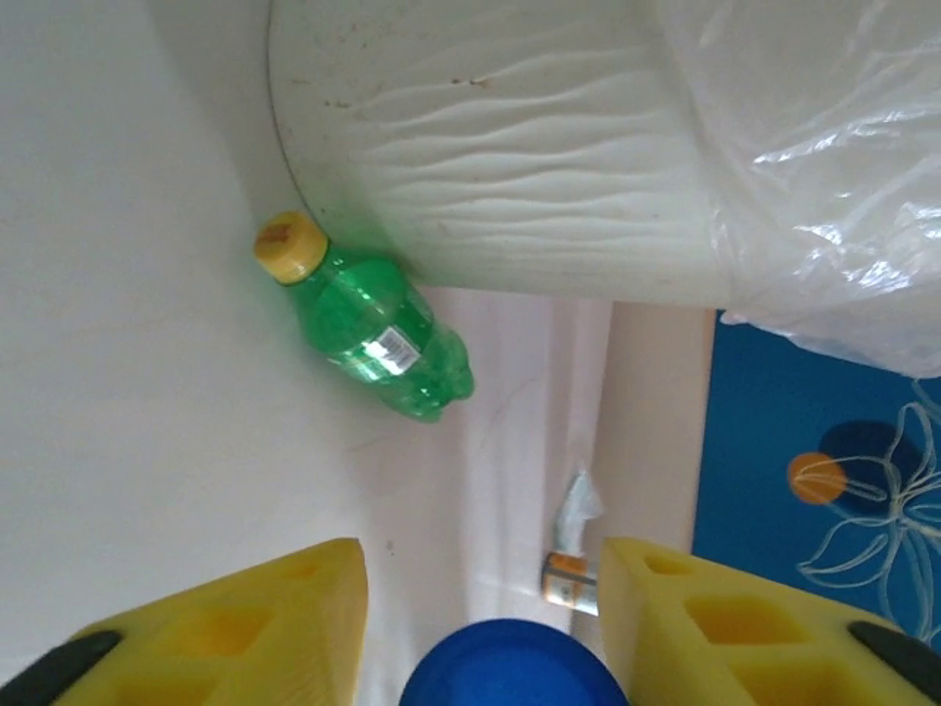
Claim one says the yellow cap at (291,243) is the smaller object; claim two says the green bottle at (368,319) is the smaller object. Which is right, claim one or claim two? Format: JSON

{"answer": "claim one"}

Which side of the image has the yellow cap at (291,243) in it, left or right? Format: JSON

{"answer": "left"}

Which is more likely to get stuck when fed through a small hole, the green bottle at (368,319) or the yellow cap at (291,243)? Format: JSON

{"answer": "the green bottle"}

